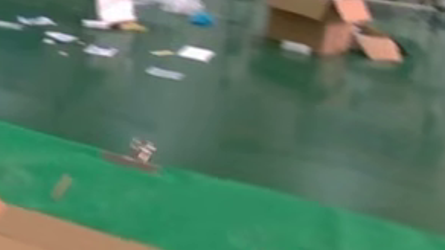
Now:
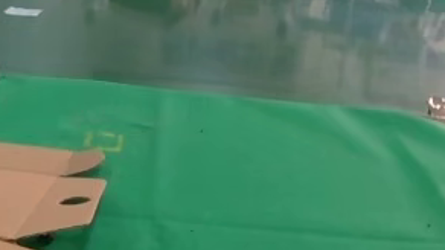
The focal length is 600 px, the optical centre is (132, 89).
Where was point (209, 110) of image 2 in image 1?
[394, 246]
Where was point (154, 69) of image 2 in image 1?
[292, 150]
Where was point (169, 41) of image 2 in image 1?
[310, 123]
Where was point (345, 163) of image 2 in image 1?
out of view
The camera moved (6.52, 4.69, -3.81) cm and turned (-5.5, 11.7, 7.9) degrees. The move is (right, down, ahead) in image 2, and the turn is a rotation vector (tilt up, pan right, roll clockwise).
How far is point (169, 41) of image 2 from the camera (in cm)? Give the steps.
Same point in image 1: (310, 123)
Lens distortion: small
Without the rotation = (310, 123) rotated by (5.5, -11.7, -7.9) degrees = (182, 50)
Disparity in x = 182 - 169 = 13 px
Pixels from centre = 182 - 132 = 50 px
Depth = (focal length * move right - pixels from centre * move ahead) / disparity = (600 * 6.52 - 50 * (-3.81)) / 13 = (3912 - (-190.5)) / 13 = 4102.5 / 13 = 315.6 cm
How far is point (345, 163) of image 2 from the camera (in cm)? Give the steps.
Same point in image 1: out of view, so can't triangulate
Depth ~ 61.6 cm
